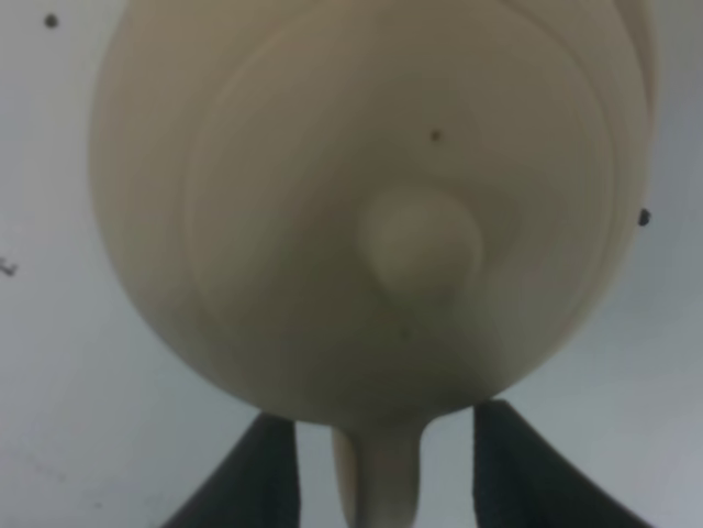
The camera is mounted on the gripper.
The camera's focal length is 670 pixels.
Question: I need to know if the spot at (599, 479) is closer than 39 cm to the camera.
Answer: yes

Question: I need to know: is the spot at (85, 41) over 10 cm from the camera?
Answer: yes

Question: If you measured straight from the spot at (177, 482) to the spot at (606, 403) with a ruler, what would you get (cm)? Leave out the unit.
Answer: 11.6

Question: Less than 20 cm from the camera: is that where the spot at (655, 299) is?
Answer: yes

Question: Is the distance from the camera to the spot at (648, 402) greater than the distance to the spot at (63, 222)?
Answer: yes

